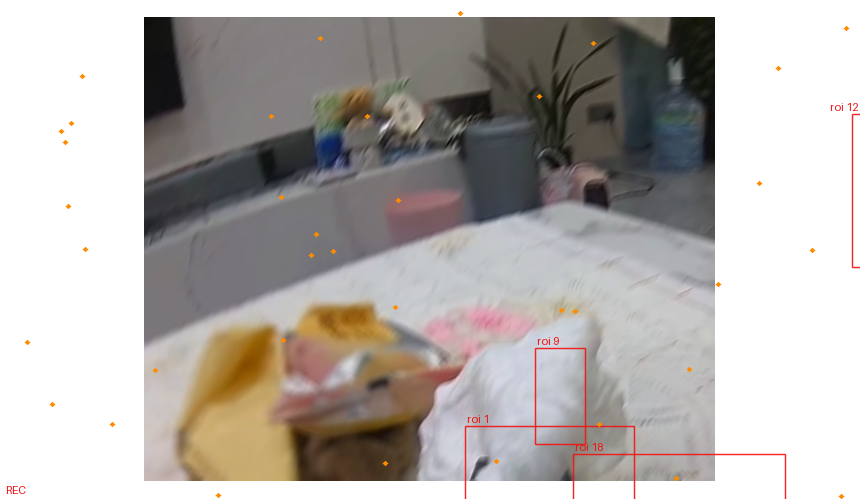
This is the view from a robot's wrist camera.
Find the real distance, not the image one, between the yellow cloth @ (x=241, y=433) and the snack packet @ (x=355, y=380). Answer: about 2.3 inches
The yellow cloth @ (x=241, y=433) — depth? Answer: about 8.4 inches
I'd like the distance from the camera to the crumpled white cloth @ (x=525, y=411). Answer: about 4.6 inches
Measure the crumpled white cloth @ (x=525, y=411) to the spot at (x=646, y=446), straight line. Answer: about 6.0 inches
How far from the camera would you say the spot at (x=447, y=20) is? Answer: about 78.0 inches
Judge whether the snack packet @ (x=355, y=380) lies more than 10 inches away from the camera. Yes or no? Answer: no
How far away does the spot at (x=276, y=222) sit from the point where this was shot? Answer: about 64.1 inches
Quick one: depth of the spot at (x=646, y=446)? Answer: about 9.1 inches
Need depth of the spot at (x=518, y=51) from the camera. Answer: about 84.4 inches
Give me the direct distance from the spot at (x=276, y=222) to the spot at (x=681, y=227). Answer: about 52.2 inches
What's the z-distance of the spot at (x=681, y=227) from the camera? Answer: about 65.7 inches
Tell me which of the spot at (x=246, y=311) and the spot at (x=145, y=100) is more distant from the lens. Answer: the spot at (x=145, y=100)
